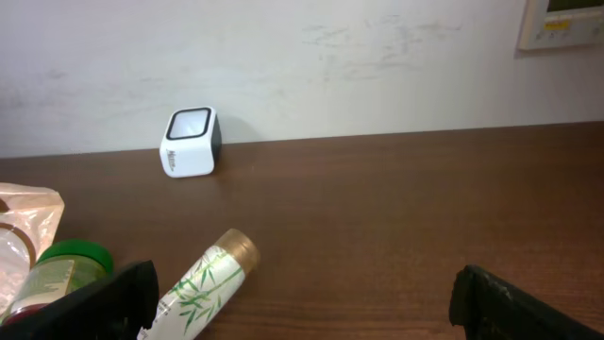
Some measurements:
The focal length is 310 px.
In this image, the jar at (74, 263) sits on the gripper's left.
To center the tube at (192, 303) on the tool axis, the gripper moves 9.2cm to the left and 14.1cm down.
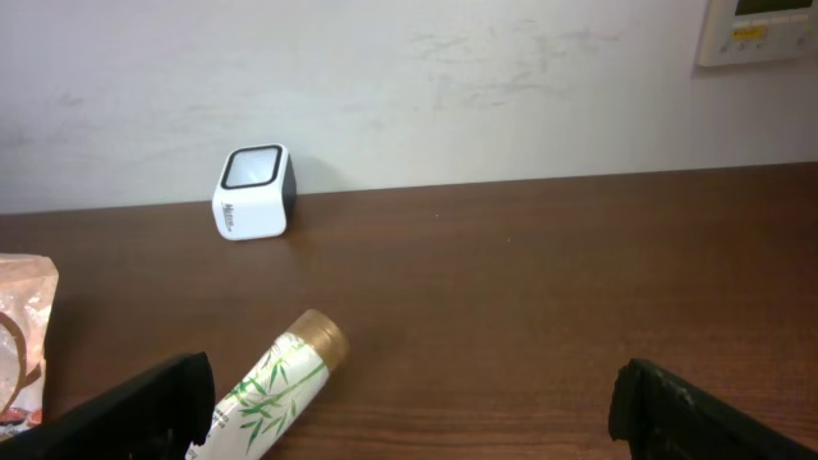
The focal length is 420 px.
In this image, the tube at (265, 401) sits on the gripper's left.
